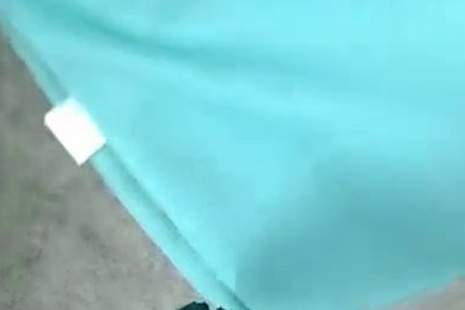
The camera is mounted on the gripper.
Q1. From the camera, how far is the white tag at (77, 132) in cm? A rough figure will do.
A1. 16

